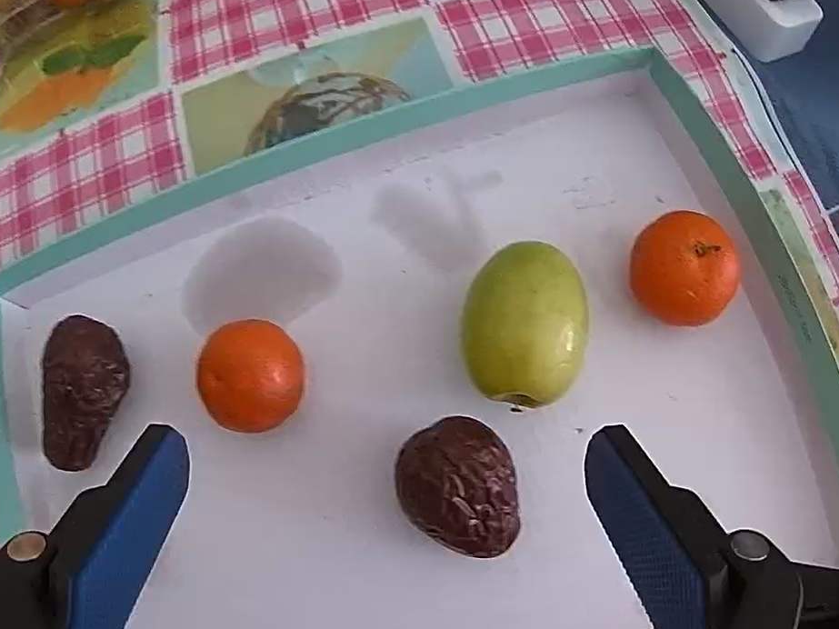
Measure the width of the green apple at column 524, row 314 from the image. -> 0.037 m
What is the distance between the camera and the green apple at column 524, row 314? -> 0.152 m
the depth at the dark wrinkled fruit at column 454, row 471? -> 0.146 m
